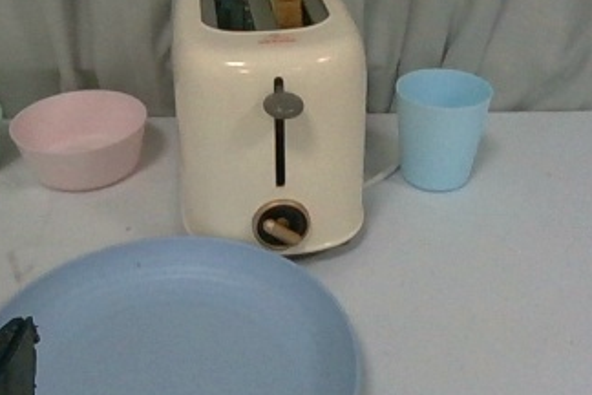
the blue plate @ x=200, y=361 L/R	left
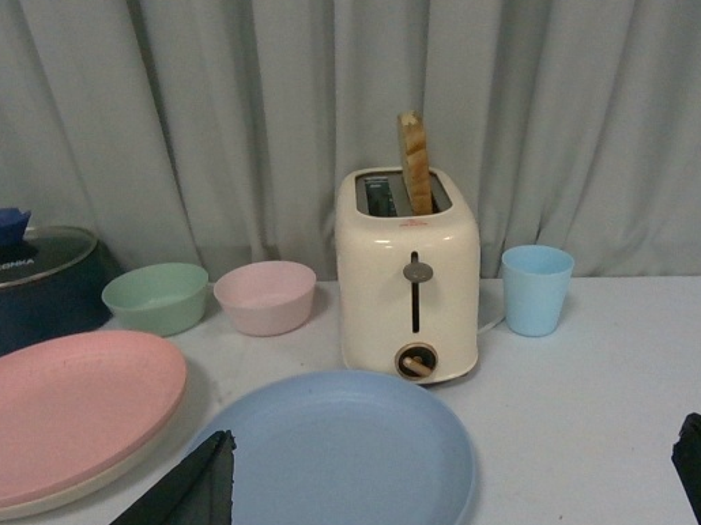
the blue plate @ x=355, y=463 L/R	left
